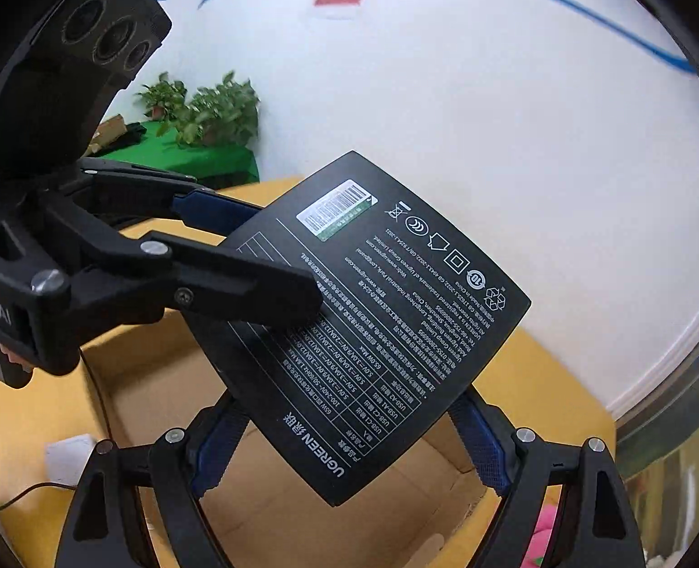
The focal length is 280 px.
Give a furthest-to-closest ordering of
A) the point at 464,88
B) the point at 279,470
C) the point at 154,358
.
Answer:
the point at 464,88 > the point at 154,358 > the point at 279,470

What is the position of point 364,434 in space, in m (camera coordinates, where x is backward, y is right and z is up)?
(-0.076, 0.005, -0.046)

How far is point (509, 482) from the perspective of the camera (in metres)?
0.050

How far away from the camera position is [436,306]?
0.295ft

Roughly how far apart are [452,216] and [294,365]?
0.646 metres

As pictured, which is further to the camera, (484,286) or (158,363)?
(158,363)

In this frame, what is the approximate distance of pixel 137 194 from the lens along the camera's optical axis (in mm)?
88

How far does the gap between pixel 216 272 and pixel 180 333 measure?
1.109 ft

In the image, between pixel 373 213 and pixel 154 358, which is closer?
pixel 373 213

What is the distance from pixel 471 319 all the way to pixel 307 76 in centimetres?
99.7

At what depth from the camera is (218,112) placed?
837mm

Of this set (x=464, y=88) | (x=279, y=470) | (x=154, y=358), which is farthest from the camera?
(x=464, y=88)

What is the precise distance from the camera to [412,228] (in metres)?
0.101

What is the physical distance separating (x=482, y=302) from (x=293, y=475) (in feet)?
1.000

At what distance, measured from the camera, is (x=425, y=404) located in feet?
0.261

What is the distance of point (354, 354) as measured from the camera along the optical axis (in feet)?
0.277

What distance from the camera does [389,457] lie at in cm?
7.4

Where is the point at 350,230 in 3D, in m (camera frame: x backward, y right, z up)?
(-0.100, 0.000, 0.020)

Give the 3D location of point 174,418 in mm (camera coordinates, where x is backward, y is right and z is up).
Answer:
(-269, -226, -170)

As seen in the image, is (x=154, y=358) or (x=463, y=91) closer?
(x=154, y=358)

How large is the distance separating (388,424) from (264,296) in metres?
0.054

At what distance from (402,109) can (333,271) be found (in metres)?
0.697

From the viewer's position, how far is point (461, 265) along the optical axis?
0.313 ft
